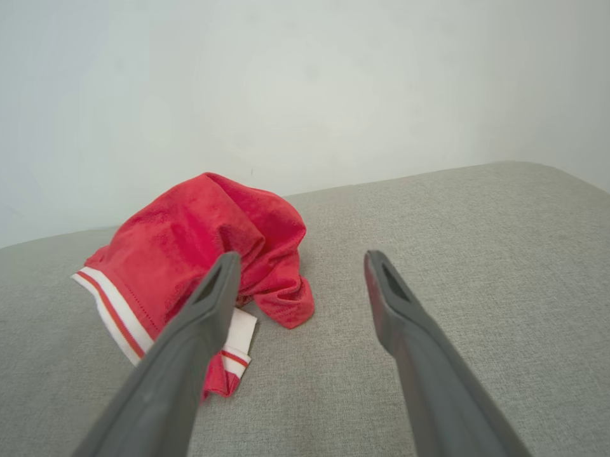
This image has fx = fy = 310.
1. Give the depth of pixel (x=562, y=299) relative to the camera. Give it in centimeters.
23.7 centimeters.
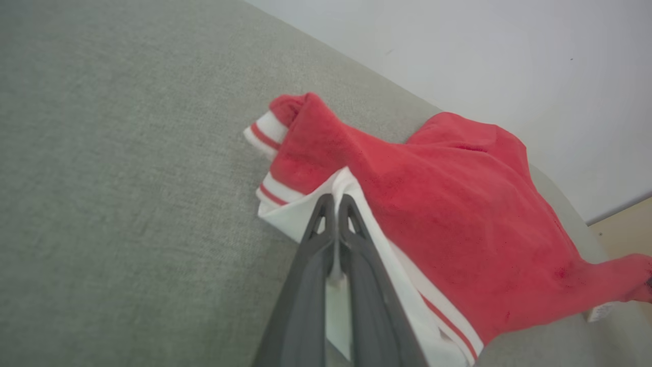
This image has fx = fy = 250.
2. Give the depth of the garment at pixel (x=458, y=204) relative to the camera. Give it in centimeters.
15.2 centimeters.
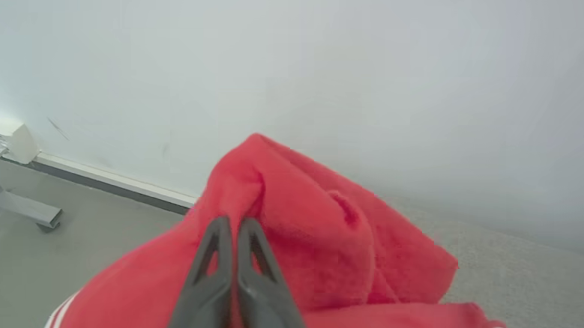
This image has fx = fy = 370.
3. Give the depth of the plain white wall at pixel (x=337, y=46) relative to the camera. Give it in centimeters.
43.6 centimeters.
